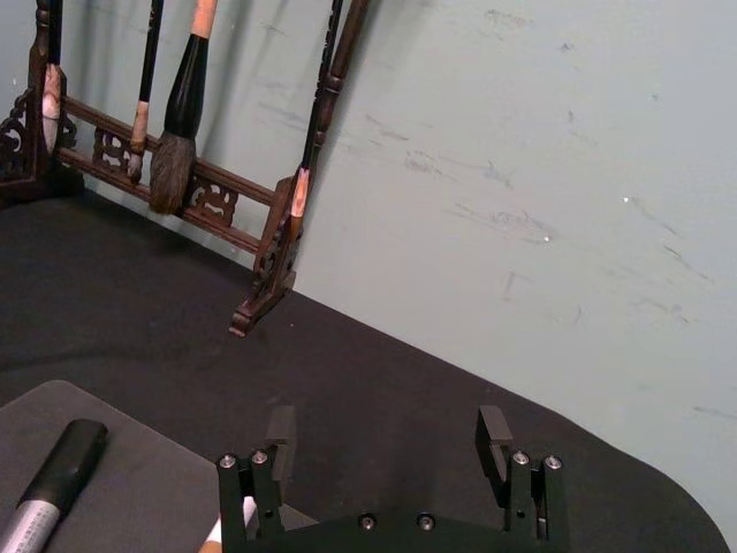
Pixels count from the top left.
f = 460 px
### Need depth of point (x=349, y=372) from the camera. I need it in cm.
about 37.2 centimeters

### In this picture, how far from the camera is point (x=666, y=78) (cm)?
about 30.9 centimeters

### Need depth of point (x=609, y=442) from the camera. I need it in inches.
about 16.0 inches

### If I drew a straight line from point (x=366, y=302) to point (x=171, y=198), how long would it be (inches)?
about 7.6 inches

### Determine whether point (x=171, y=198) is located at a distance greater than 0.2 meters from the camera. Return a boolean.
true

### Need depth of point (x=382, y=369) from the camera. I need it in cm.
about 38.9 centimeters

